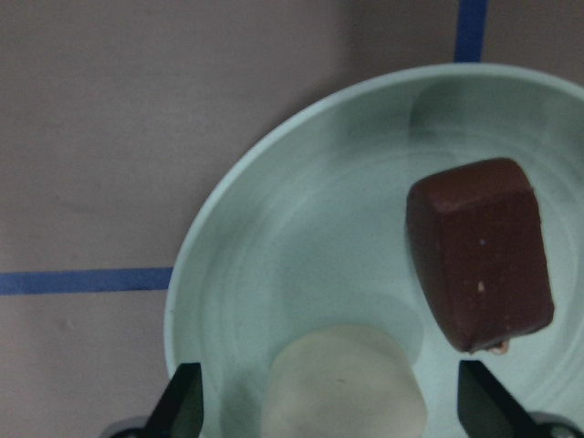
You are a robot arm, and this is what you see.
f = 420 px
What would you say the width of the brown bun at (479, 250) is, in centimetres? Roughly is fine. 4 centimetres
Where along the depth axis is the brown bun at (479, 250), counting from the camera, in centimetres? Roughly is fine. 12 centimetres
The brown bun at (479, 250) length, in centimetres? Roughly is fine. 6 centimetres
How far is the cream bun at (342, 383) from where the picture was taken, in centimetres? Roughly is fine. 15 centimetres
